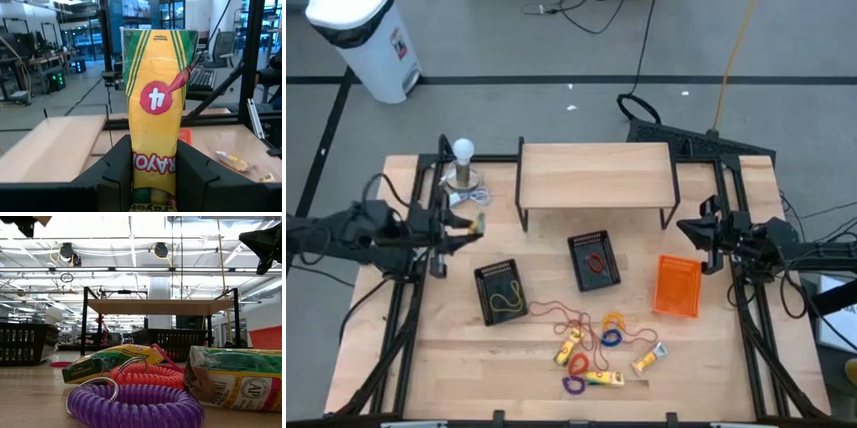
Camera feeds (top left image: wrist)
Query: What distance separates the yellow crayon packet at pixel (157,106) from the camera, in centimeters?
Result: 8.7 cm
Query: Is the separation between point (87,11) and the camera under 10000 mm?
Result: yes
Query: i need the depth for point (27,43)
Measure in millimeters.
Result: 3766 mm
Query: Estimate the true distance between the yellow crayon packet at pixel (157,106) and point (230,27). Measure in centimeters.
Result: 575.1 cm
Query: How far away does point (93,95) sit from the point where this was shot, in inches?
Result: 152.5 in
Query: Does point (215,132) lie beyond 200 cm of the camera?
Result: no
